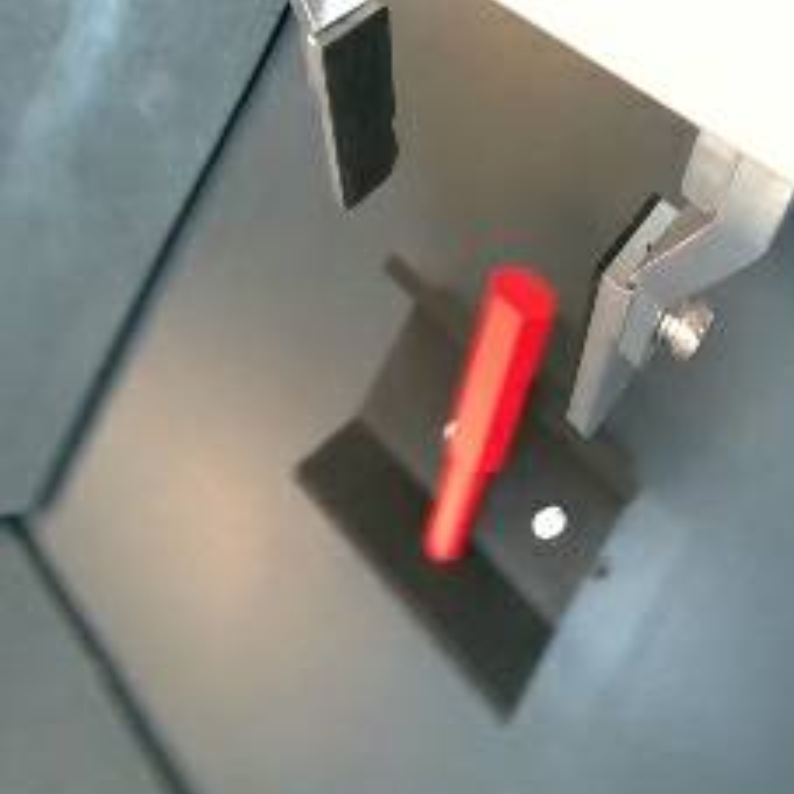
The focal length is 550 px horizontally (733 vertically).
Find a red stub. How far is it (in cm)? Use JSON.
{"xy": [519, 313], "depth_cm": 17.1}
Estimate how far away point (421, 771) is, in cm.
24.9
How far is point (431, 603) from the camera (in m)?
0.222
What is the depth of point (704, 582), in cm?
22.4
